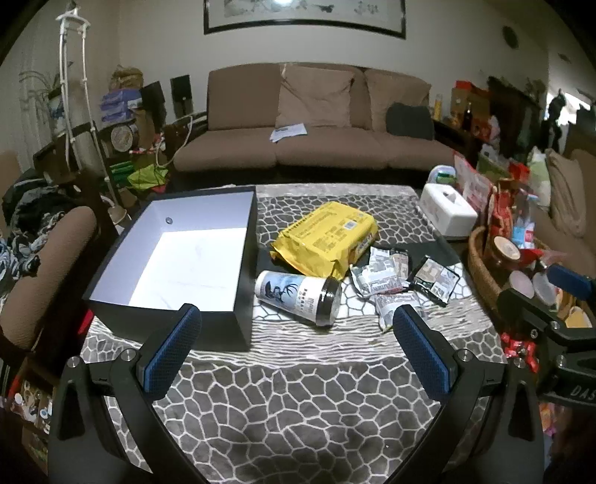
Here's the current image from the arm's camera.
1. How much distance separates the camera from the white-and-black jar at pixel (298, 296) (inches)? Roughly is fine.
Roughly 14 inches
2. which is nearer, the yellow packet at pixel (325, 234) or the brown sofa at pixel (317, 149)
The yellow packet
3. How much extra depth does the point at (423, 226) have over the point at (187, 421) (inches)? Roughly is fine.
Roughly 14 inches
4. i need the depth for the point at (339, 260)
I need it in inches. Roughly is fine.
Roughly 16 inches
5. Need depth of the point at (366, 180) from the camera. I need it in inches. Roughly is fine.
Roughly 49 inches
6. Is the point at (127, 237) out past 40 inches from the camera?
No
